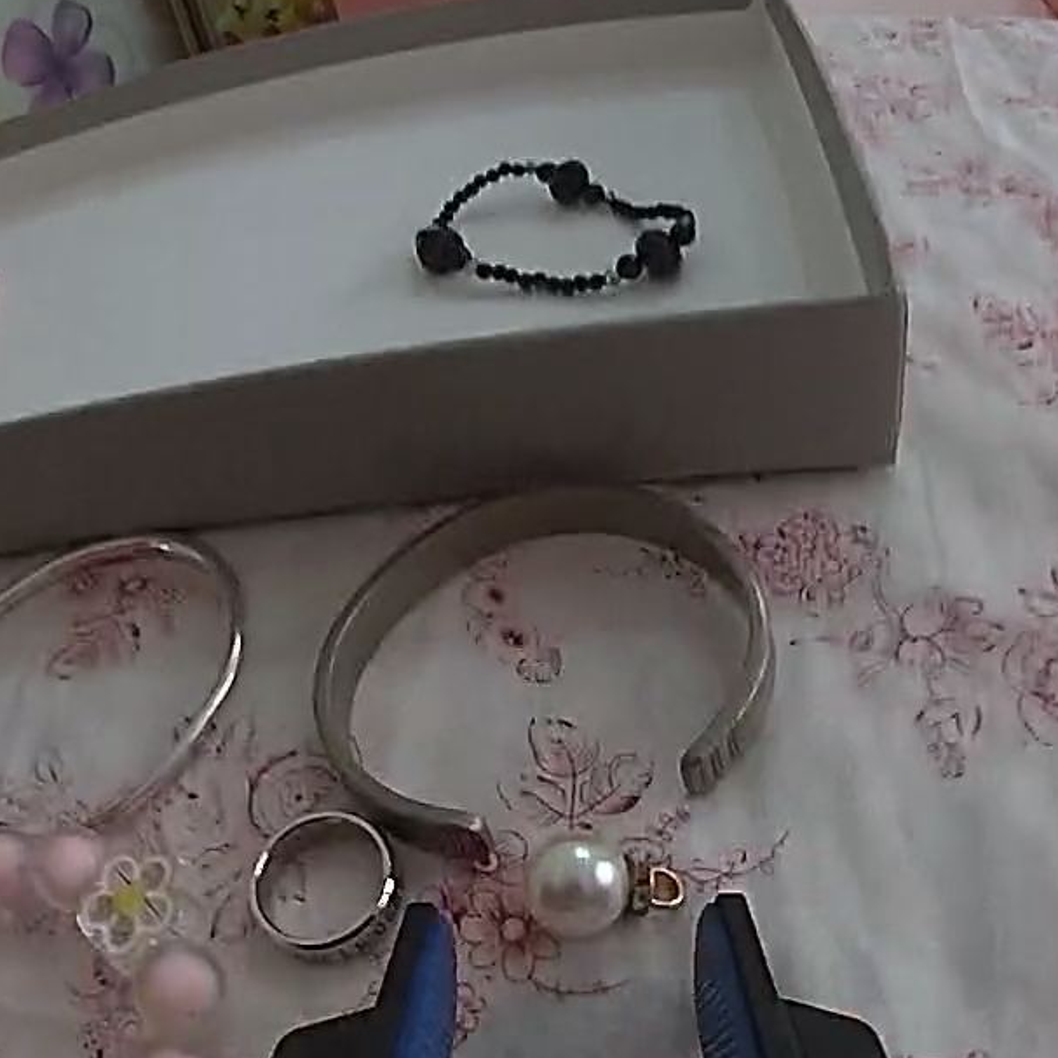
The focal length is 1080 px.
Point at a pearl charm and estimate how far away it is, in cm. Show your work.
Location: (583, 886)
Endpoints: (525, 888), (633, 888)
Apparent span = 633 − 525 = 108 px
Physical span ≈ 1.4 cm
Depth = focal length × physical span ÷ apparent span = 1080 × 1.4 ÷ 108 = 14.0 cm
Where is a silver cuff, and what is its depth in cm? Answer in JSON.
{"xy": [476, 532], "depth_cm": 18.0}
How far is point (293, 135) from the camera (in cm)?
31.7
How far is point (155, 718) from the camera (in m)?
0.171
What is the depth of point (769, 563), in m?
0.171
